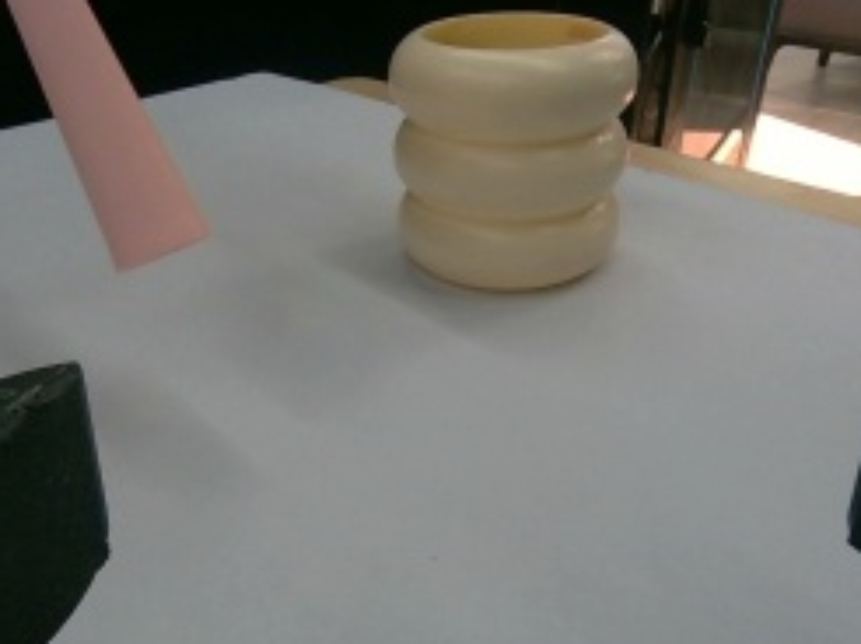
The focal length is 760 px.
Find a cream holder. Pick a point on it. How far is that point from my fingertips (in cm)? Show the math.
Where the fingertips would meet: pixel (482, 446), depth ≈ 11.2 cm
Cream holder: pixel (509, 78), depth ≈ 28.1 cm
Ahead = object depth − fingertip depth = 28.1 − 11.2 = 16.9 cm
Right of the fingertips ≈ 2.3 cm
Down from the fingertips ≈ -12.6 cm
Total distance = √(ahead² + right² + down²) = √(16.9² + 2.3² + (-12.6)²) = 21.2 cm
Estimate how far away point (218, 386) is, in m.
0.286
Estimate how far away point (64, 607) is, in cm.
8.1
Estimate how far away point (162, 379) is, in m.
0.291
